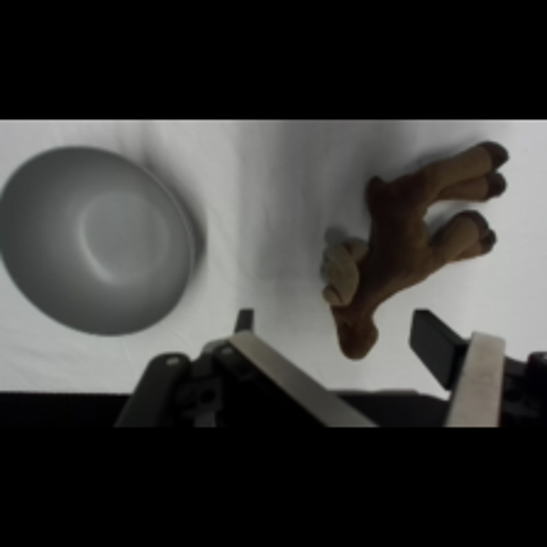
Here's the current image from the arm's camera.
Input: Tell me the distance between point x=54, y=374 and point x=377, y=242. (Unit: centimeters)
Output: approximately 42.0 cm
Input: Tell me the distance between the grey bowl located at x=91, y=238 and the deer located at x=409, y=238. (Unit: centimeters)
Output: approximately 32.3 cm
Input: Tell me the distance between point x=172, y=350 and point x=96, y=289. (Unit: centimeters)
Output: approximately 11.2 cm
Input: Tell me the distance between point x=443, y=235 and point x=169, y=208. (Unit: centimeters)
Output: approximately 27.2 cm
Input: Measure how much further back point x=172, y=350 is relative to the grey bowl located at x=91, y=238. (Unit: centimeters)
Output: approximately 5.1 cm
